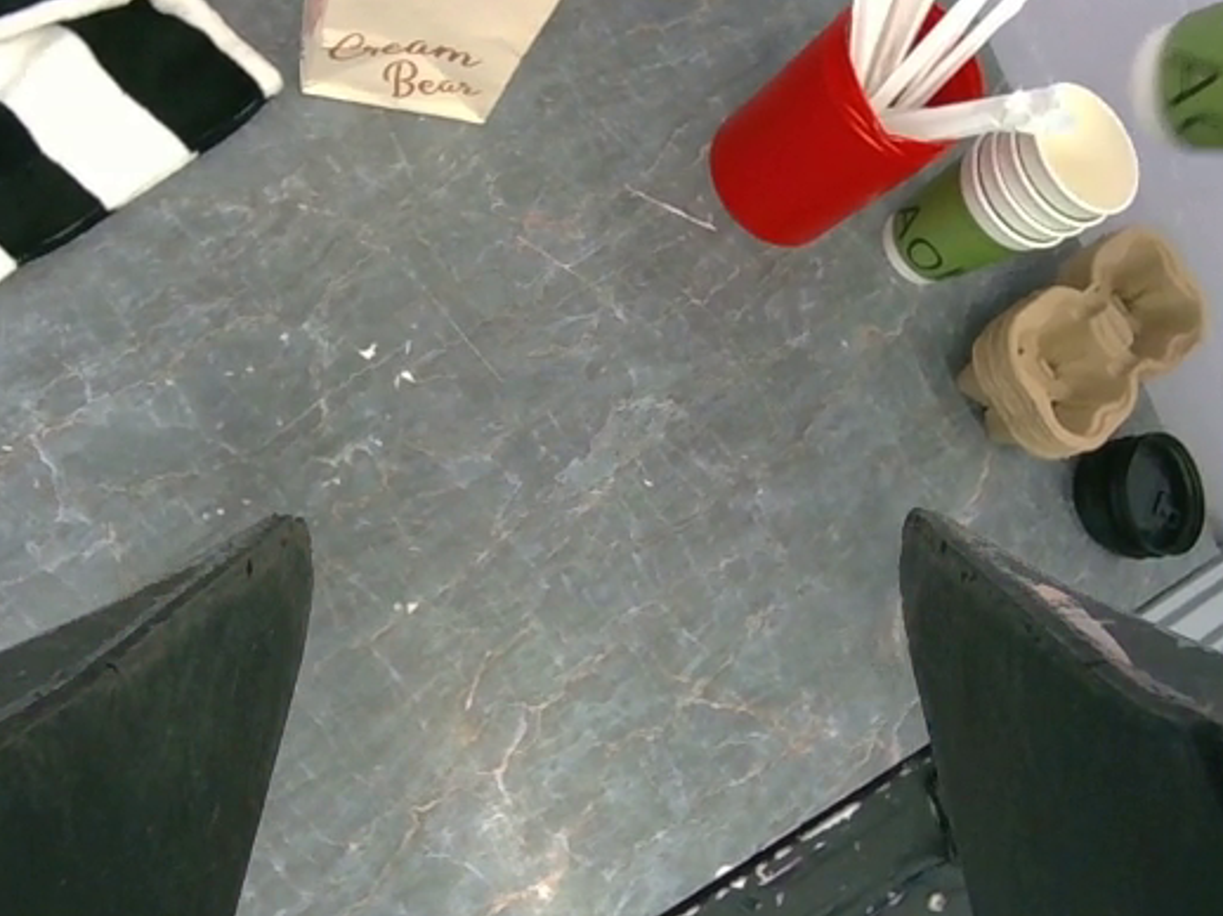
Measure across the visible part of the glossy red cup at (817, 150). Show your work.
Real size ≈ 9.7 cm
Edge pixels: (766, 85), (861, 206)
Size in pixels = √((861 - 766)² + (206 - 85)²) = 154 px
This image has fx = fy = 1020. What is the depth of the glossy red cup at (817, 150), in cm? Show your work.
Distance from the camera = focal length × real size / size in pixels = 1020 × 9.7 / 154 = 64.2 cm
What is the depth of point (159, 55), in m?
0.56
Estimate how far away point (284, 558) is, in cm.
13.5
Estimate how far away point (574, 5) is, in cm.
69.7
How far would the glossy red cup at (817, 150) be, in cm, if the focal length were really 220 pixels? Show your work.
Distance from the camera = focal length × real size / size in pixels = 220 × 9.7 / 154 = 13.9 cm
